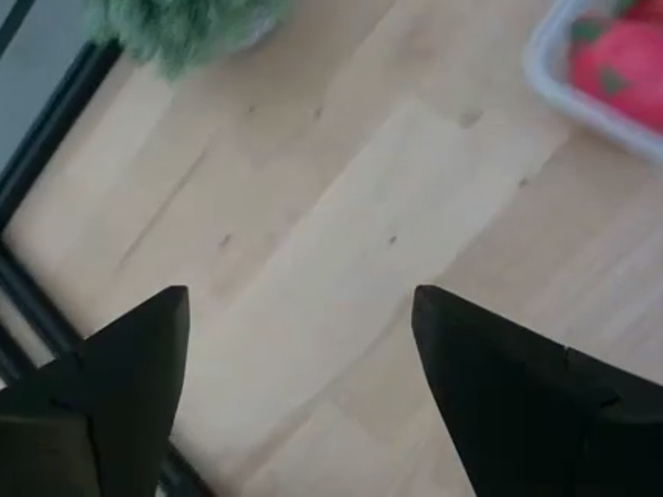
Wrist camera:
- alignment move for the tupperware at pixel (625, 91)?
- To point right at the tupperware at pixel (625, 91), I need to shift 17.1 cm to the right and 3.4 cm up.
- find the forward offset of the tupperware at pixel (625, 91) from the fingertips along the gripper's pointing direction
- Along where the gripper points, the separation between its tips and the tupperware at pixel (625, 91) is 15.7 cm.
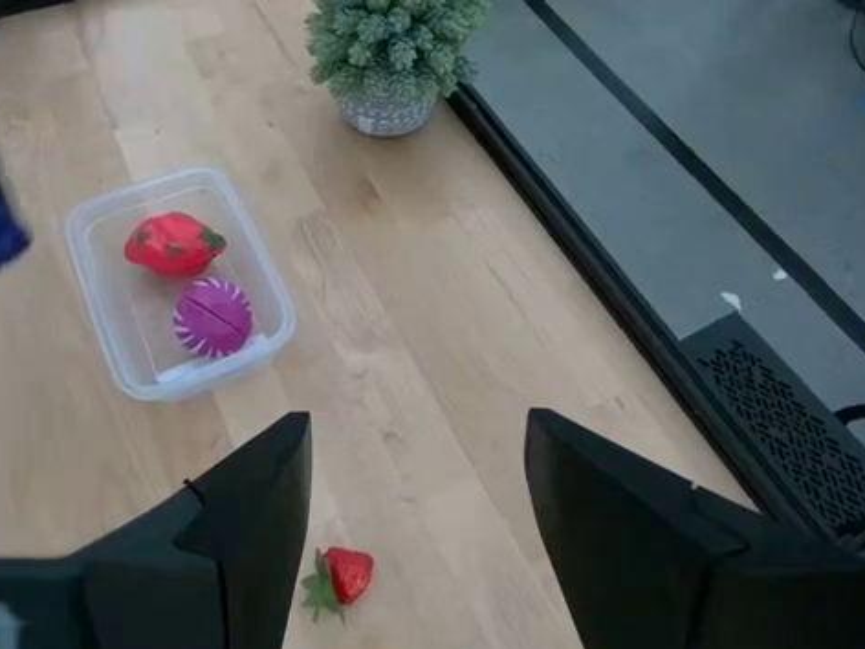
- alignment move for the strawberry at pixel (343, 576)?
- To point right at the strawberry at pixel (343, 576), I need to shift 2.0 cm to the left and 19.3 cm down.
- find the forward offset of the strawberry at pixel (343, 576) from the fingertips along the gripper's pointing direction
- Along where the gripper points, the separation between its tips and the strawberry at pixel (343, 576) is 17.3 cm.
